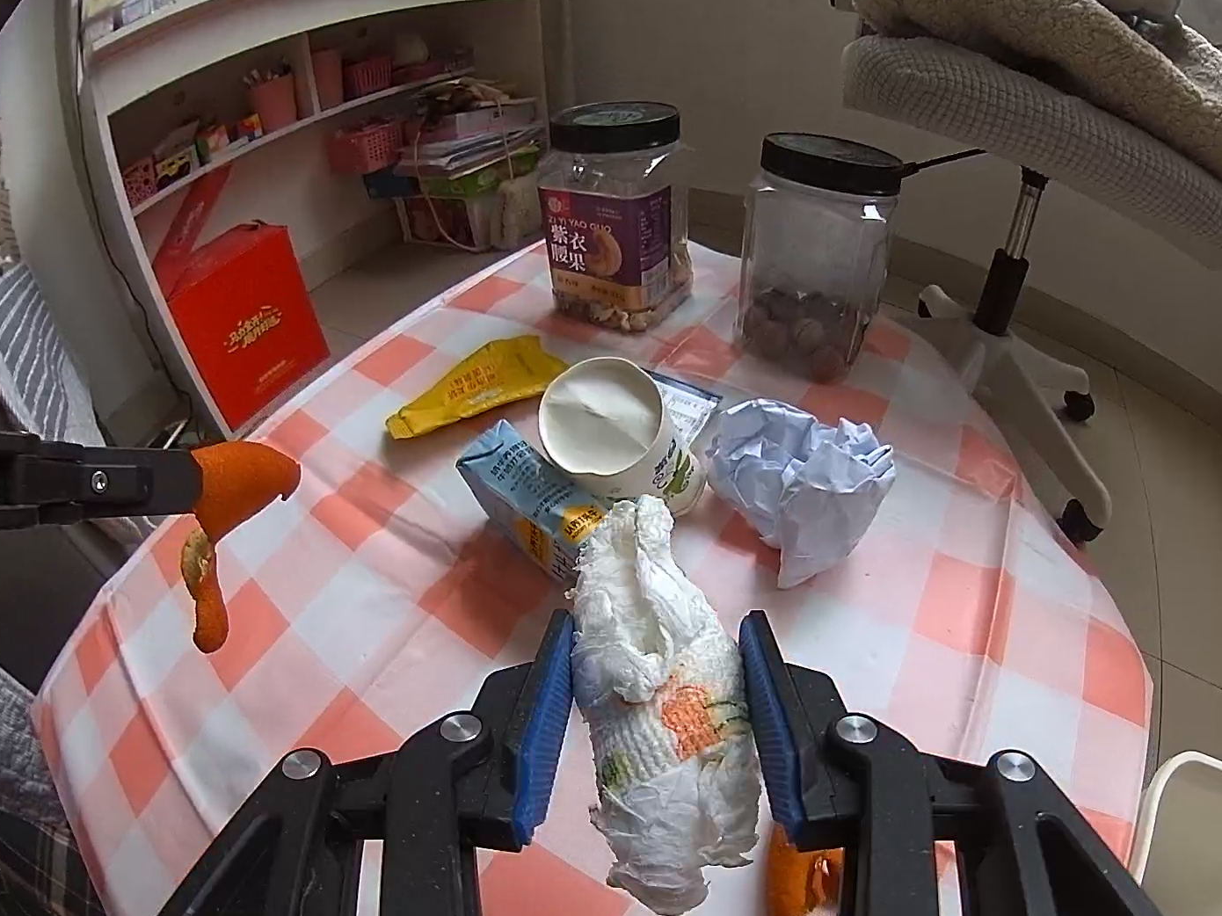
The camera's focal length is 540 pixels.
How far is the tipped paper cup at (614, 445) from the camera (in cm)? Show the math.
Physical span ≈ 4.7 cm
Edge pixels: (564, 471), (670, 417)
Span in pixels = √((670 − 564)² + (471 − 417)²) = 119 px
Depth = focal length × physical span / span in pixels = 540 × 4.7 / 119 = 21.3 cm
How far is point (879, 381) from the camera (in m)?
0.367
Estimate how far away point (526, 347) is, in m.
0.370
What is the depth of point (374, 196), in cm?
112.2
